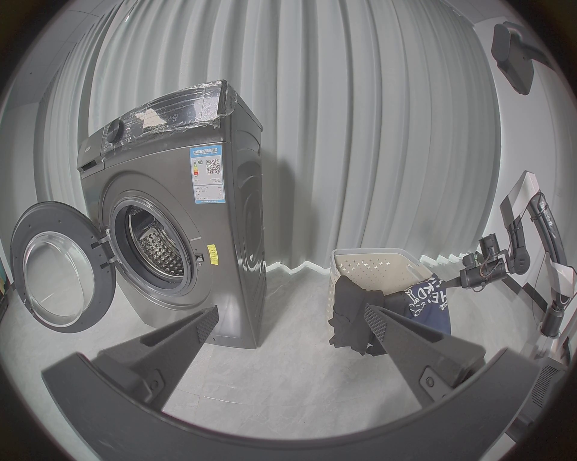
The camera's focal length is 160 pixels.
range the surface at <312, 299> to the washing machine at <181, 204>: 78 cm
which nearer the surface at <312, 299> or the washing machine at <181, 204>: the washing machine at <181, 204>
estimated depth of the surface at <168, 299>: 43 cm
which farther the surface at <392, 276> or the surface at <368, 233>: the surface at <368, 233>
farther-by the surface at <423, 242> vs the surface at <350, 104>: 36 cm
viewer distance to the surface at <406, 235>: 95 cm
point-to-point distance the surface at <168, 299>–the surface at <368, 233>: 114 cm
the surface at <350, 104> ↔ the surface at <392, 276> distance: 90 cm
